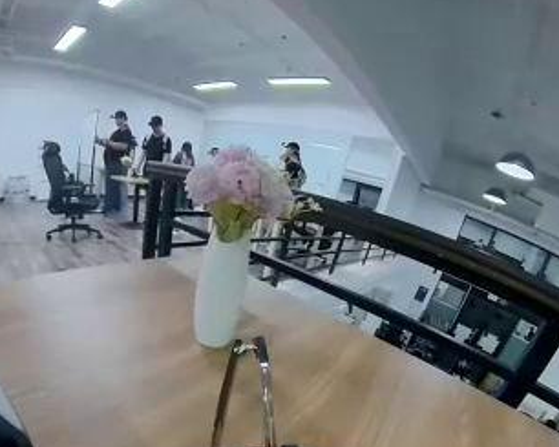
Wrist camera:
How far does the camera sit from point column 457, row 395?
roughly 40.0 centimetres
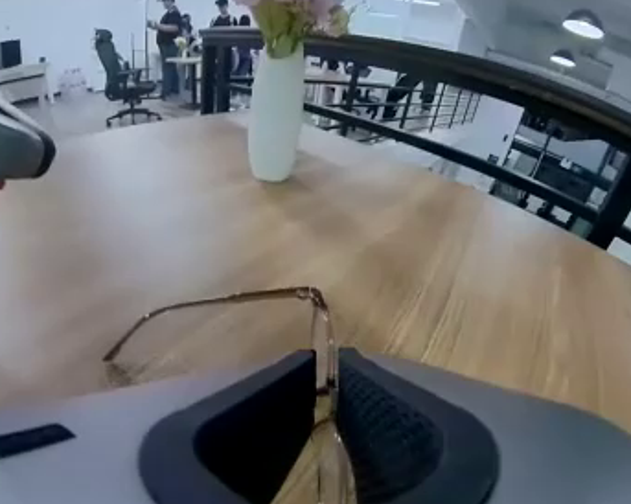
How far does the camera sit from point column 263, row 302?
roughly 22.9 centimetres
